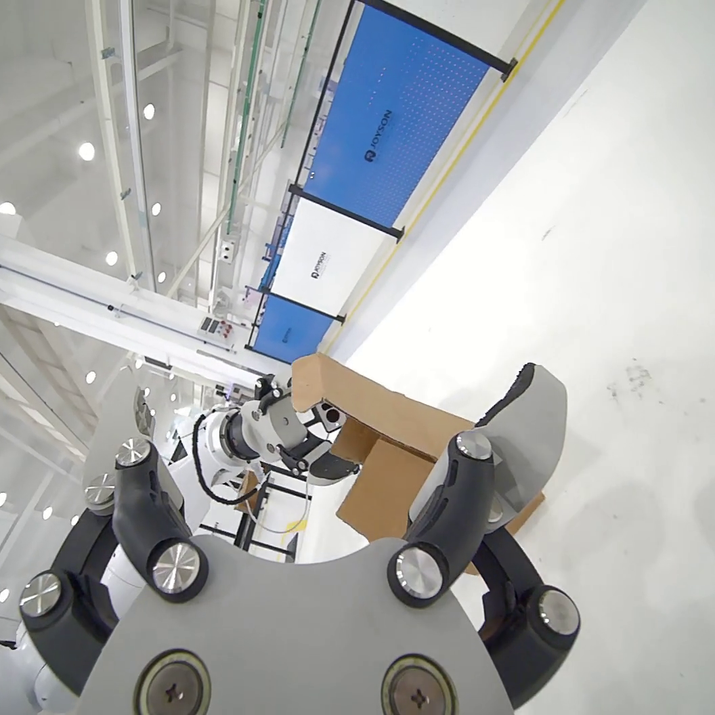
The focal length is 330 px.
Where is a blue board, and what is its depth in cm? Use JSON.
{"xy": [403, 90], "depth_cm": 211.1}
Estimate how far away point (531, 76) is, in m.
1.652
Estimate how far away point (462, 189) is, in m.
2.067
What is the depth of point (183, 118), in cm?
396.5
